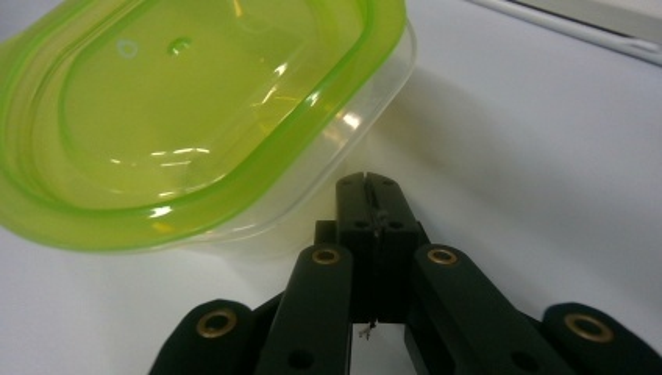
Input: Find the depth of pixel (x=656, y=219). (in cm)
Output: 9.7
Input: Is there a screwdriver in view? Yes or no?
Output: no
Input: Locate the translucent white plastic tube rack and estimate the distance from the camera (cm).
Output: not in this picture
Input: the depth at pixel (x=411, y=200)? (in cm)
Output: 11.6
